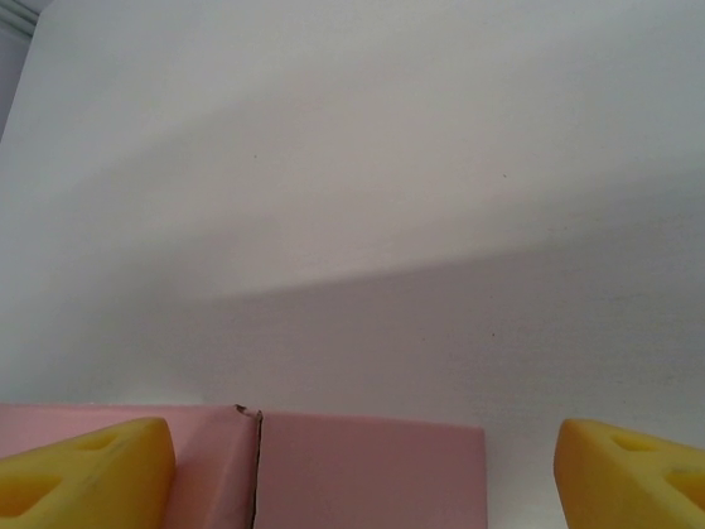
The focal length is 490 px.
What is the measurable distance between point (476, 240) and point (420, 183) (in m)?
0.038

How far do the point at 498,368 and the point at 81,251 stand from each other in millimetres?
357

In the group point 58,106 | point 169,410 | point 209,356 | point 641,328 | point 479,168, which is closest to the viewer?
point 169,410

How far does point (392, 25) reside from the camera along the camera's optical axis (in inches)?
9.60

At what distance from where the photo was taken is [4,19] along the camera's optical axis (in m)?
0.713

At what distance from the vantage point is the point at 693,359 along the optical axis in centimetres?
13.5

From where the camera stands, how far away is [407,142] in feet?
0.716

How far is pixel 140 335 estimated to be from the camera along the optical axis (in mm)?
312

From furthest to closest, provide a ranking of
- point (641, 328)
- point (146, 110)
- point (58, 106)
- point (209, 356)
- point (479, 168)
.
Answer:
point (58, 106) → point (146, 110) → point (209, 356) → point (479, 168) → point (641, 328)

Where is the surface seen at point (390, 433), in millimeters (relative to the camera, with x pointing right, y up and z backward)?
(9, -41, -121)

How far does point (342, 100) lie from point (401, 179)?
0.066 meters

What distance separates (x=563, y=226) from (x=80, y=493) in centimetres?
15.3

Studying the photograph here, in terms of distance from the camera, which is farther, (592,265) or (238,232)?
(238,232)

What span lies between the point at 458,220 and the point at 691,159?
0.259 ft

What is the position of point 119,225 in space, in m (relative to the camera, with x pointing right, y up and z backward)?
(-0.174, 0.029, -0.371)

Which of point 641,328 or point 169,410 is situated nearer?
point 169,410

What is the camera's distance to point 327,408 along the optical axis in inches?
8.22

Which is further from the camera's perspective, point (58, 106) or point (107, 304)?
point (58, 106)

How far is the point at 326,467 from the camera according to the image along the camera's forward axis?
0.103 meters

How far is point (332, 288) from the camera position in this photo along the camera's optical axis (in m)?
0.224

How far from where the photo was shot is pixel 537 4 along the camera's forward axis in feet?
0.639

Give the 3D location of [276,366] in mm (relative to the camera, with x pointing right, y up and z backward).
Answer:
(-35, -48, -233)

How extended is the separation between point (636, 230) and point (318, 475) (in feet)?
0.398
